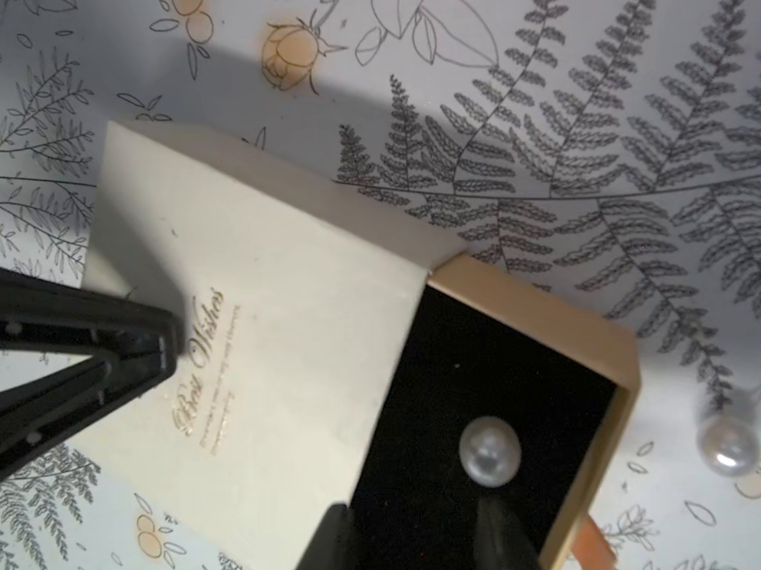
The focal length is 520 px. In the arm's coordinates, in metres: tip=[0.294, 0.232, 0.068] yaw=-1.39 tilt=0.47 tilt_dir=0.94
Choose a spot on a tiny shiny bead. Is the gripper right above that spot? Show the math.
Tiny shiny bead: pixel (487, 442)
Where the gripper would land: (449, 460)
Offset right in the picture ≈ 0.009 m
Offset up in the picture ≈ 0.007 m
Picture right, in the arm's axes = (cos(yaw), sin(yaw)) = (cos(-1.39), sin(-1.39)) = (0.180, -0.984)
Picture up, in the arm's axes = (-sin(yaw), cos(yaw)) = (0.984, 0.180)
Move = offset right × picture right + offset up × picture up = 0.009 × (0.180, -0.984) + 0.007 × (0.984, 0.180) = (0.009, -0.008) m
Target = tip + move = (0.294, 0.232) + (0.009, -0.008) = (0.303, 0.224) m
Distance to move = √(0.009² + (-0.008)²) = 0.012 m
Lined up (within 0.02 m)? 0.012 < 0.02, so yes
